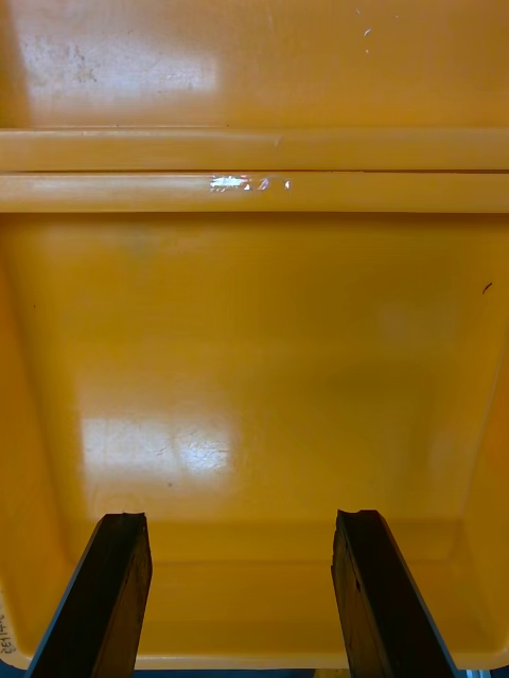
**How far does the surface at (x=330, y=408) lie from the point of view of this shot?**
about 0.27 metres

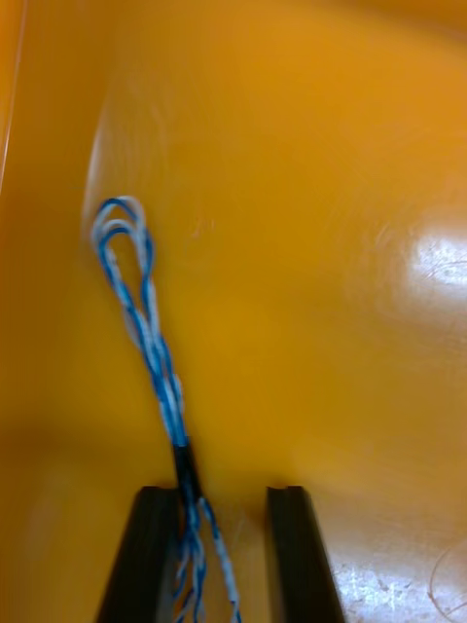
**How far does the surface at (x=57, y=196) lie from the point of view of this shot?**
about 0.09 metres

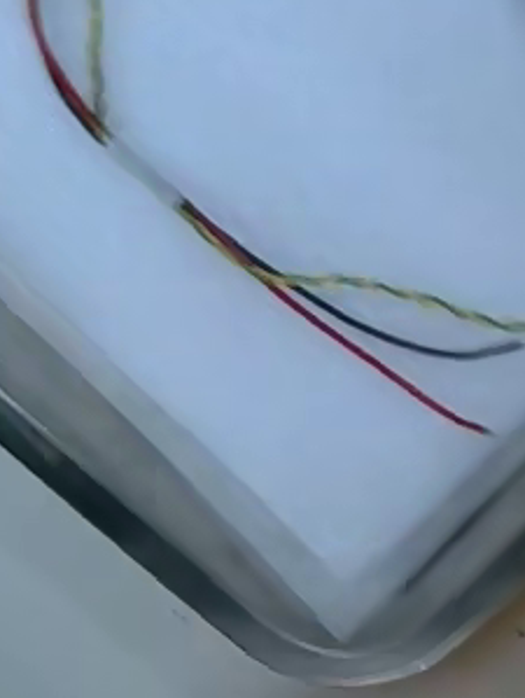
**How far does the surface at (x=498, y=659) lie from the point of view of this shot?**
about 0.26 metres

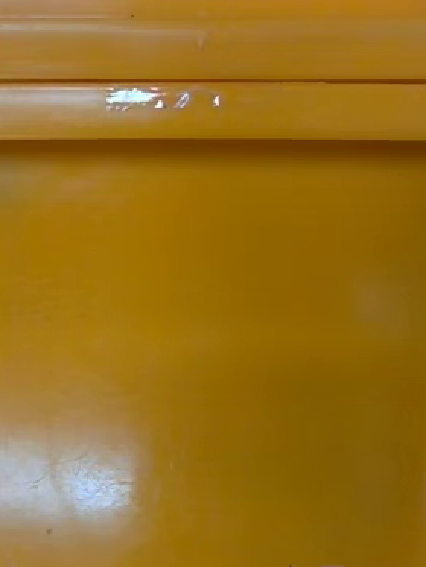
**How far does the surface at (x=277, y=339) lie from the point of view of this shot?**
about 0.26 metres

